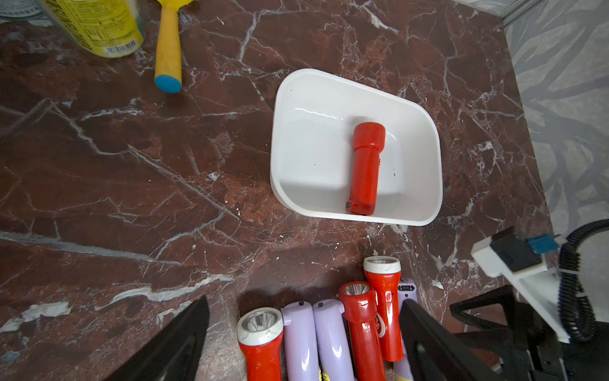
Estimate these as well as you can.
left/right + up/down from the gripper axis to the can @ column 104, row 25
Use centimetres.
19.2 centimetres left and 12.7 centimetres up

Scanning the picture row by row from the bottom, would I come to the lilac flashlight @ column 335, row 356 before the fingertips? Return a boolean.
true

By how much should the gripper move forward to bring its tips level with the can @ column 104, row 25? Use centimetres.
18.9 centimetres

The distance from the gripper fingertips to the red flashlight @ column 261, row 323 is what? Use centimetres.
16.5 centimetres

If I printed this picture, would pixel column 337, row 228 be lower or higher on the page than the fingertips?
higher

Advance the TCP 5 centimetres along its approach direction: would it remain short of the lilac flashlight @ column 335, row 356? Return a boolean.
true

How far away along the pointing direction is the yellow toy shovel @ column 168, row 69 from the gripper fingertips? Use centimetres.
19.5 centimetres

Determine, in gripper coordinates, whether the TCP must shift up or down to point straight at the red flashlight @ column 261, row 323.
down

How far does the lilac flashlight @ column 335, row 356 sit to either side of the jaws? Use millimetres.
37 millimetres right

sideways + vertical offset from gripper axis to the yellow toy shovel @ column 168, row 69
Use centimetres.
14.4 centimetres left and 9.3 centimetres up

